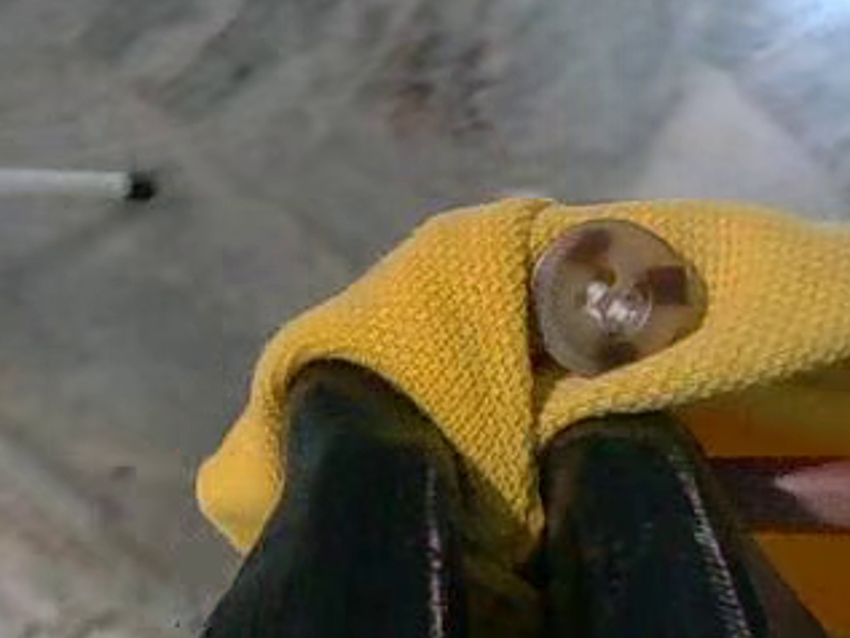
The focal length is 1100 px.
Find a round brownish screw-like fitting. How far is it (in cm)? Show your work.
Location: (618, 298)
Opposite edges: (538, 321), (682, 263)
Apparent span = sqrt((682 - 538)^2 + (321 - 263)^2) = 155 px
Actual span: about 1.2 cm
Depth = focal length * actual span / apparent span = 1100 * 1.2 / 155 = 8.5 cm
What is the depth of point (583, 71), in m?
1.201
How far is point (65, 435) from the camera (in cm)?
87.1
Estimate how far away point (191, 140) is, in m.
1.074
